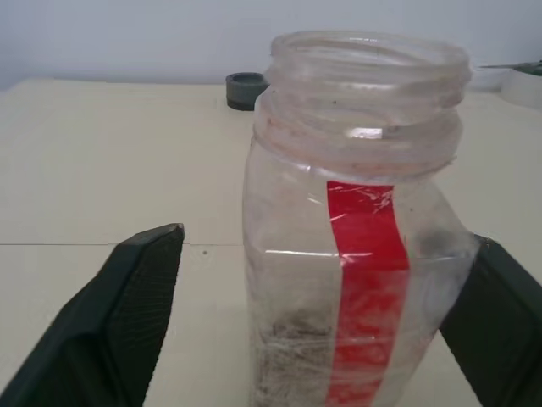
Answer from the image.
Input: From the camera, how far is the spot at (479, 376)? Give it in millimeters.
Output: about 71 millimetres
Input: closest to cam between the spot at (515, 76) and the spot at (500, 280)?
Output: the spot at (500, 280)
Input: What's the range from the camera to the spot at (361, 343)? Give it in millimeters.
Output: about 85 millimetres
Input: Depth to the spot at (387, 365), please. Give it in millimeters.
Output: about 89 millimetres
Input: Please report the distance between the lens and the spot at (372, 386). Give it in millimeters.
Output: about 95 millimetres
